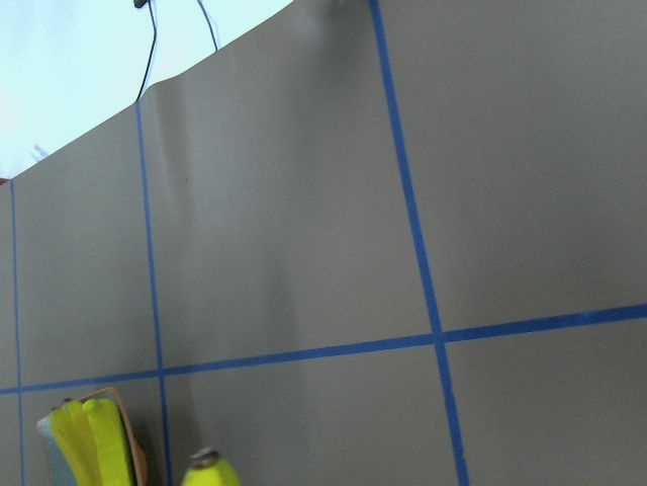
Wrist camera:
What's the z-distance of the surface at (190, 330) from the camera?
61.5 centimetres, roughly.
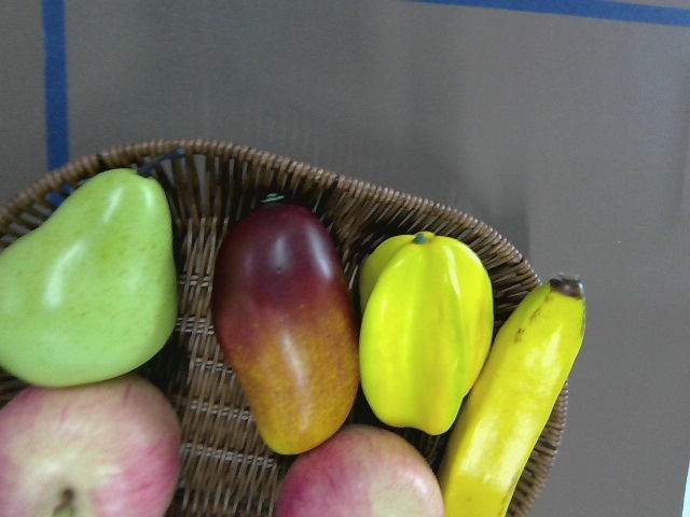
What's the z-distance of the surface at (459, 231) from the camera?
24.1 centimetres, roughly.
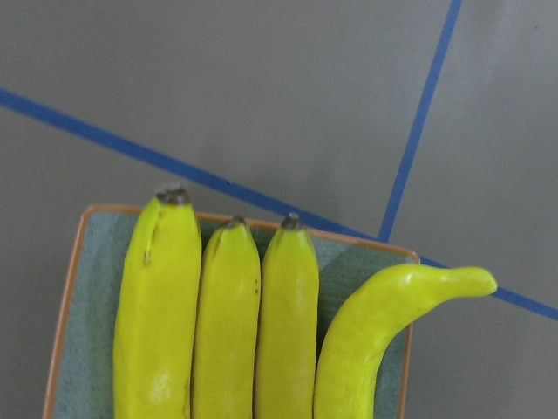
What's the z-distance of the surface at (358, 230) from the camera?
32.5 centimetres, roughly.
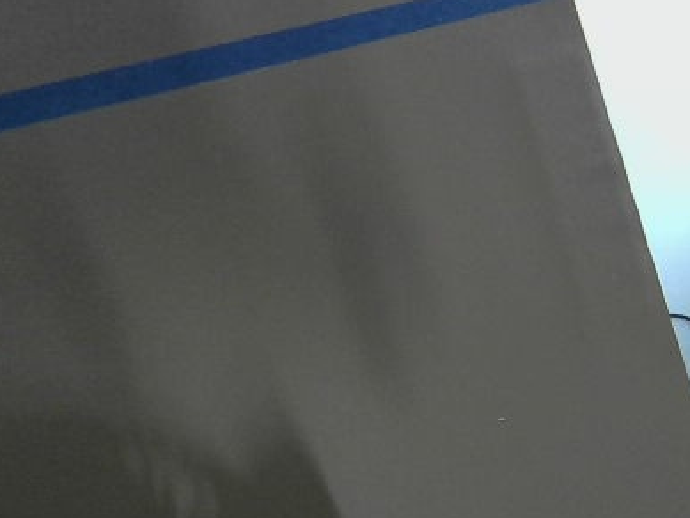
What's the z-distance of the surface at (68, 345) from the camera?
23.7 centimetres, roughly.
